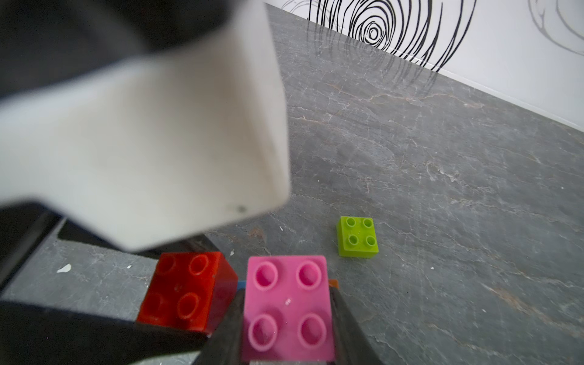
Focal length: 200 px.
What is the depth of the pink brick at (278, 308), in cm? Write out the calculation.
Physical span ≈ 3.1 cm
Edges: (244, 308), (330, 308)
Span in pixels = 330 - 244 = 86 px
Depth = focal length * physical span / span in pixels = 200 * 3.1 / 86 = 7.2 cm
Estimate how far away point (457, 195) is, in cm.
24.2
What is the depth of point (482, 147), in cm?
28.5
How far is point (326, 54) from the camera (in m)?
0.40
